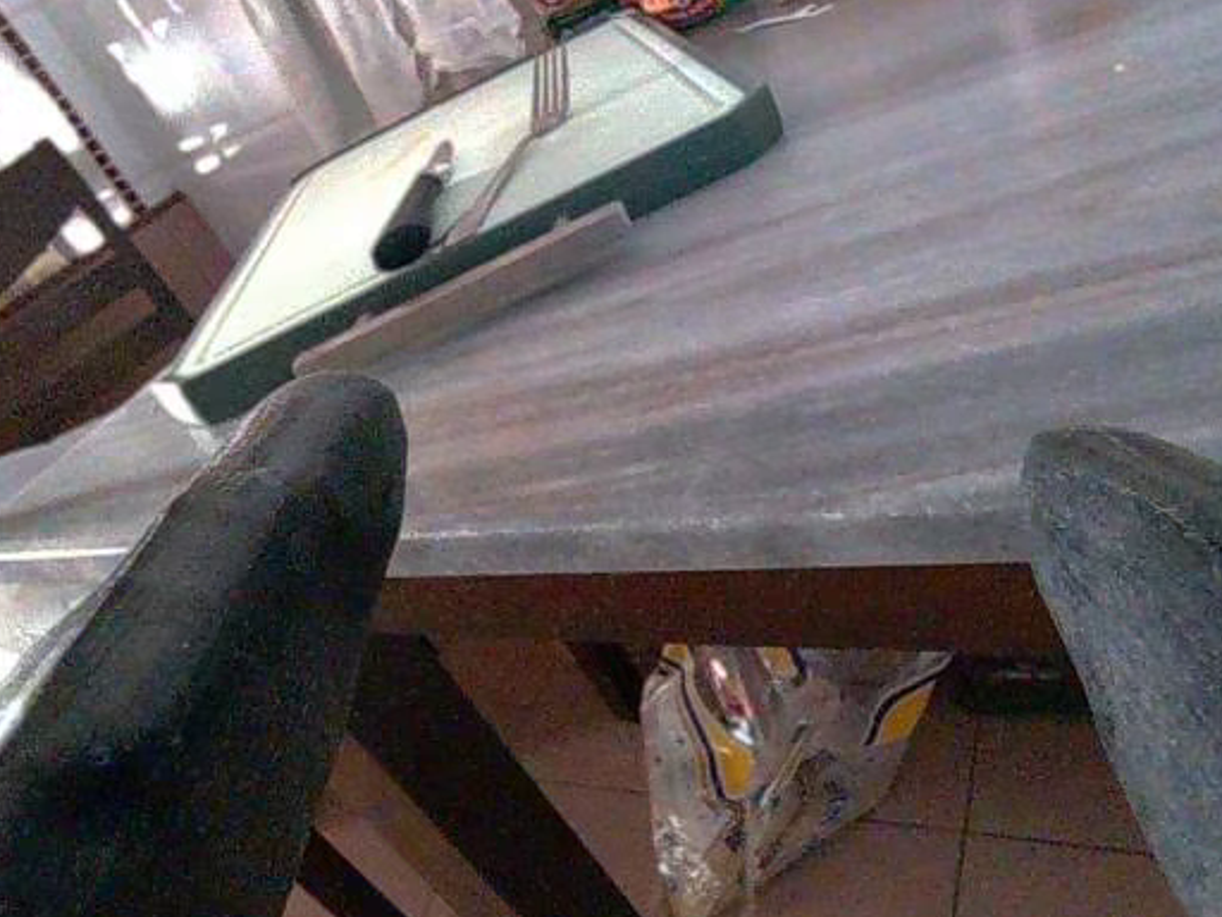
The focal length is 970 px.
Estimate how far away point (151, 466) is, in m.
0.387
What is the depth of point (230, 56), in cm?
106.7
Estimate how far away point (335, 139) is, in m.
0.987
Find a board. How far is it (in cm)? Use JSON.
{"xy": [600, 139], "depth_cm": 42.8}
